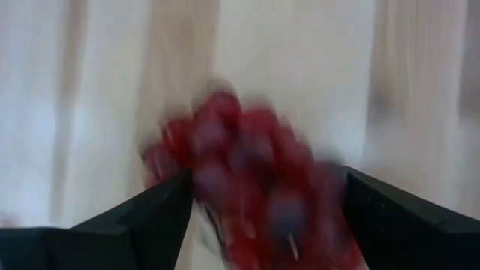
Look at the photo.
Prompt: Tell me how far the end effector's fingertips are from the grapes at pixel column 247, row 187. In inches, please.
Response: ~0.5 inches

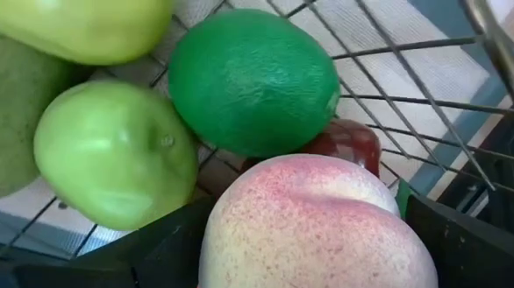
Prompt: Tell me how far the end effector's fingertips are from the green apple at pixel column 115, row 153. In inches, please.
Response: ~3.6 inches

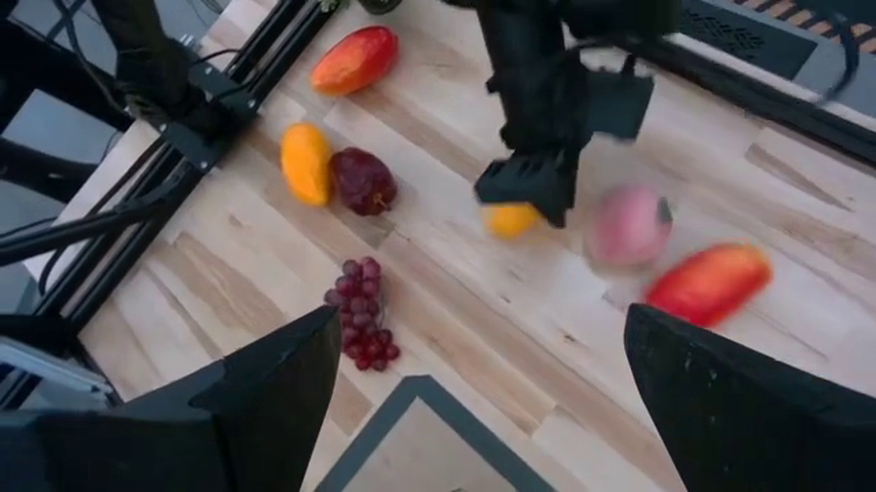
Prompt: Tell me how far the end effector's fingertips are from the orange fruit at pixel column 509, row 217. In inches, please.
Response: ~14.1 inches

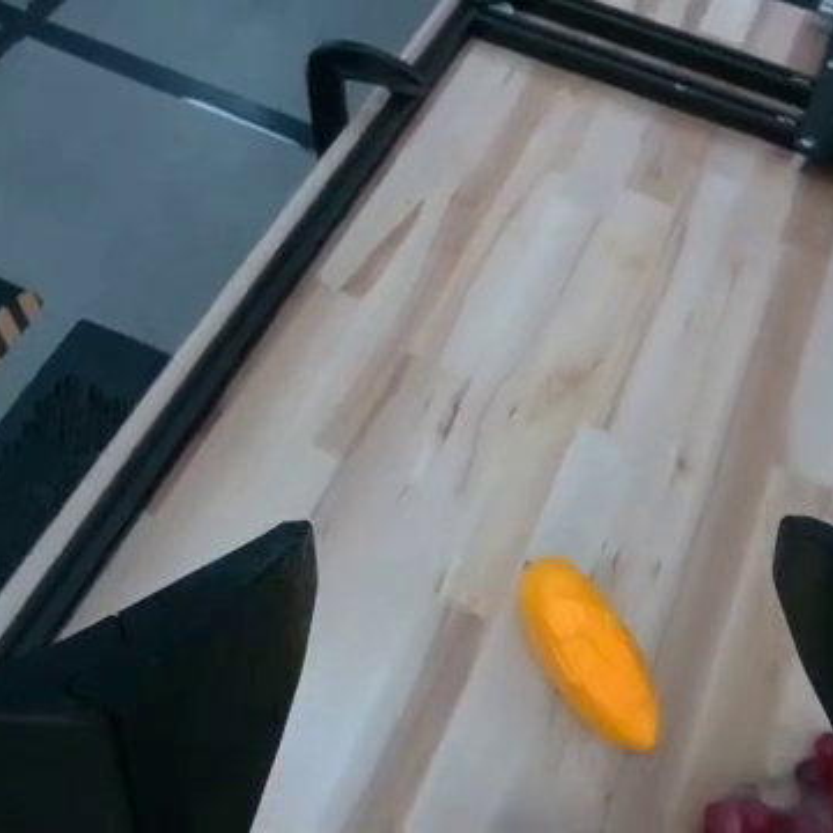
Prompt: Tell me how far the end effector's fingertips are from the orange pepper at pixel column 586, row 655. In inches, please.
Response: ~12.5 inches

